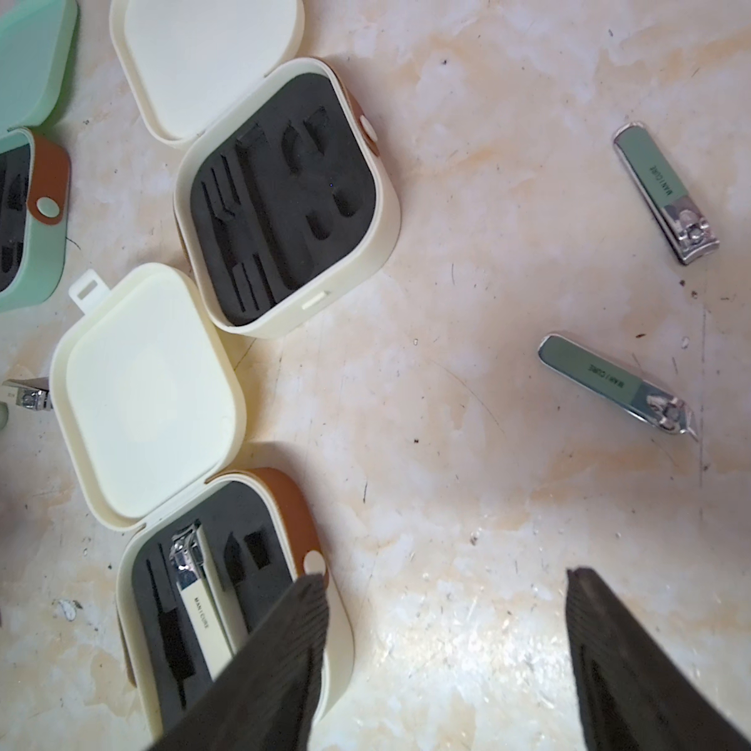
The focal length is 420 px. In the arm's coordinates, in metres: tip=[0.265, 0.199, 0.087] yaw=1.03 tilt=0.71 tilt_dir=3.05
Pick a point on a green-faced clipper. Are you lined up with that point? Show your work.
Green-faced clipper: pixel (667, 196)
Going straight down, the gripper lands at: (510, 540)
Gap right in the image ≈ 0.064 m
Gap up in the image ≈ 0.121 m
Image right, in the arm's axes = (cos(yaw), sin(yaw)) = (cos(1.03), sin(1.03)) = (0.515, 0.857)
Image up, in the arm's axes = (-sin(yaw), cos(yaw)) = (-0.857, 0.515)
Move = gap right · image right + gap up · image up = 0.064 · (0.515, 0.857) + 0.121 · (-0.857, 0.515) = (-0.071, 0.117) m
Target = tip + move = (0.265, 0.199) + (-0.071, 0.117) = (0.194, 0.316) m
Distance to move = √((-0.071)² + 0.117²) = 0.137 m
Lined up (within 0.02 m)? 0.137 ≥ 0.02, so no
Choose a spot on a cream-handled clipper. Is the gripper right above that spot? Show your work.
Cream-handled clipper: pixel (191, 584)
Going straight down, the gripper lands at: (510, 540)
Gap right in the image ≈ -0.146 m
Gap up in the image ≈ -0.026 m
Image right, in the arm's axes = (cos(yaw), sin(yaw)) = (cos(1.03), sin(1.03)) = (0.515, 0.857)
Image up, in the arm's axes = (-sin(yaw), cos(yaw)) = (-0.857, 0.515)
Move = gap right · image right + gap up · image up = -0.146 · (0.515, 0.857) + (-0.026) · (-0.857, 0.515) = (-0.053, -0.139) m
Target = tip + move = (0.265, 0.199) + (-0.053, -0.139) = (0.212, 0.060) m
Distance to move = √((-0.053)² + (-0.139)²) = 0.149 m
Lined up (within 0.02 m)? 0.149 ≥ 0.02, so no
